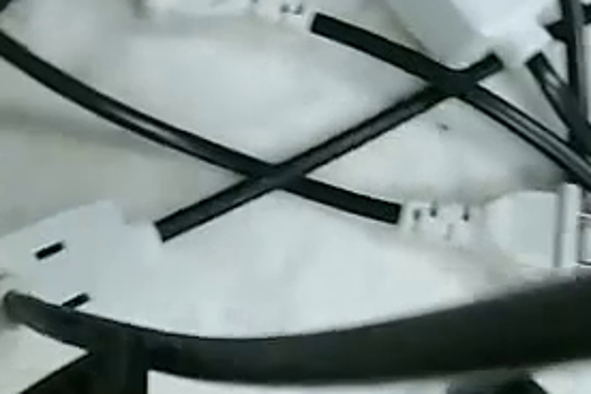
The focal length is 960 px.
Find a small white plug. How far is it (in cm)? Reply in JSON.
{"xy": [525, 228], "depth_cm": 21.9}
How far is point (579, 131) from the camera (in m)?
0.22
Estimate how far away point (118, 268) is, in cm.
21.2
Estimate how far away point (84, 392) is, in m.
0.12
